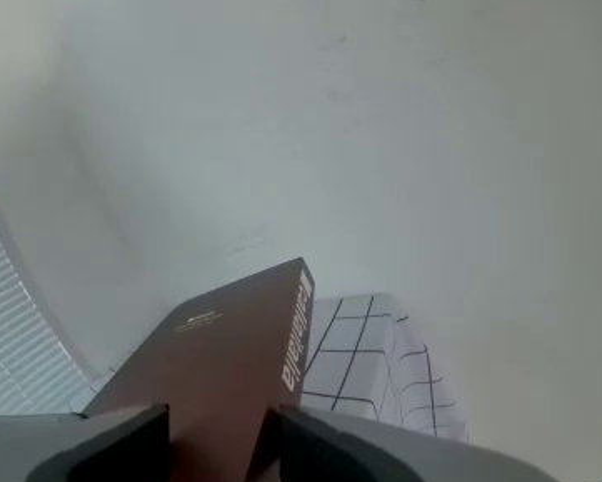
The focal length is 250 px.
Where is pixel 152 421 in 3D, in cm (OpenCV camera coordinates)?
(-4.8, 6.2, 6.2)

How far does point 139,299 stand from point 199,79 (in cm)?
56.4

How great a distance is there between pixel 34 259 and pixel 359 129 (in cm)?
70.3

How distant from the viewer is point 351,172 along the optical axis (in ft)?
1.12

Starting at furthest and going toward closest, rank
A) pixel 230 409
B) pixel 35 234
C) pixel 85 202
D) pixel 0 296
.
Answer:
1. pixel 85 202
2. pixel 35 234
3. pixel 0 296
4. pixel 230 409

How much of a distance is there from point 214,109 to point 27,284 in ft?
1.87

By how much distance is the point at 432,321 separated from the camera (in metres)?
0.37

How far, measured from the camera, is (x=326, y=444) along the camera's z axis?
59 millimetres

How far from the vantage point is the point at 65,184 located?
48.2cm

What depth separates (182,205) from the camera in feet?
1.55

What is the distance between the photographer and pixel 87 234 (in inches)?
19.95

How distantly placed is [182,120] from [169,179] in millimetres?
123

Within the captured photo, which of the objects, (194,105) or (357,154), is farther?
(194,105)

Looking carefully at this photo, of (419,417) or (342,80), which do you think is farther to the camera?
(419,417)

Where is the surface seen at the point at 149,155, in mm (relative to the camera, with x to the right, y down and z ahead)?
(-297, -188, 451)

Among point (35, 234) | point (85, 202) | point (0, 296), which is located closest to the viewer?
point (0, 296)

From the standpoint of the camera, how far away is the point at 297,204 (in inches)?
15.27

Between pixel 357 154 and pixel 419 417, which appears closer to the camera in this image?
pixel 357 154

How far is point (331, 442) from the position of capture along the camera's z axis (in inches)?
2.29

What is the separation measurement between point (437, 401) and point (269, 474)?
1.500 ft

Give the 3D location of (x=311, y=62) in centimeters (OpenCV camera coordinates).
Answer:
(2.3, -22.3, 30.1)

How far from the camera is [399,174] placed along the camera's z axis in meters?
0.32

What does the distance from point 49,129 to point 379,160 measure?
80.6cm
